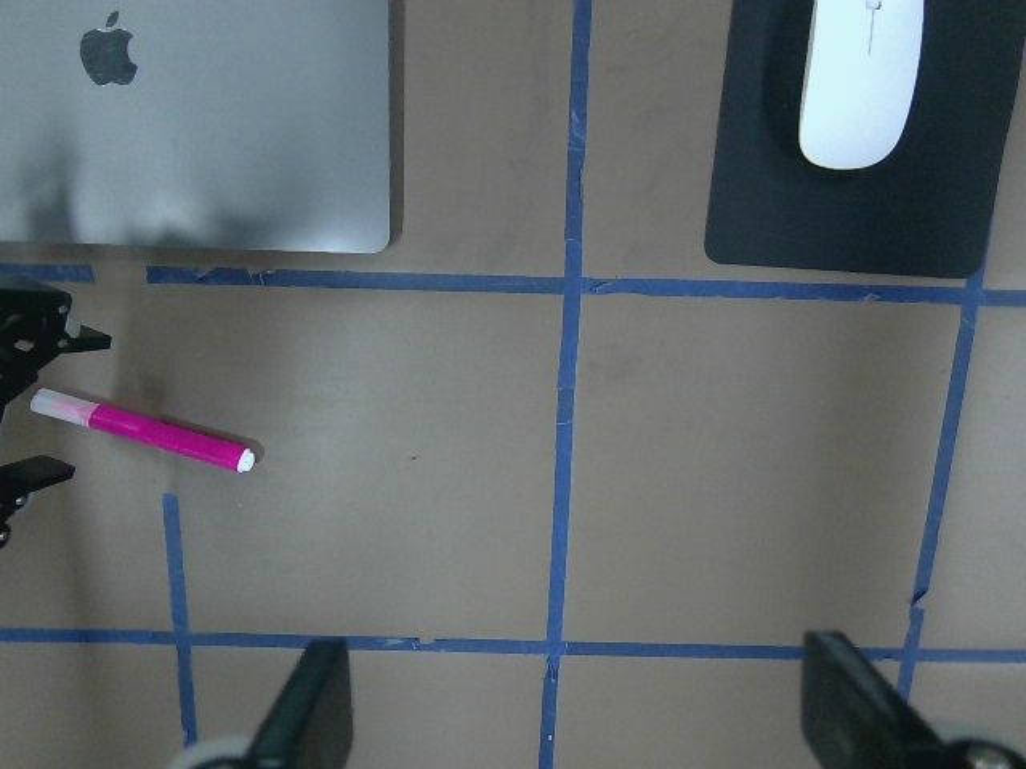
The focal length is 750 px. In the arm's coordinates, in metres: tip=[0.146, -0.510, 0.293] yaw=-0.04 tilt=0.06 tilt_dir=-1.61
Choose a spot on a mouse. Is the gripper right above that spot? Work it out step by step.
Mouse: pixel (863, 40)
Where the gripper would land: (536, 398)
Gap right in the picture ~ 0.173 m
Gap up in the picture ~ 0.192 m
Picture right, in the arm's axes = (cos(yaw), sin(yaw)) = (cos(-0.04), sin(-0.04)) = (0.999, -0.040)
Picture up, in the arm's axes = (-sin(yaw), cos(yaw)) = (0.040, 0.999)
Move = gap right * picture right + gap up * picture up = 0.173 * (0.999, -0.040) + 0.192 * (0.040, 0.999) = (0.181, 0.185) m
New position = tip + move = (0.146, -0.510) + (0.181, 0.185) = (0.327, -0.325) m
Length of the move = sqrt(0.181**2 + 0.185**2) = 0.259 m
Lined up (within 0.02 m)? 0.259 >= 0.02, so no
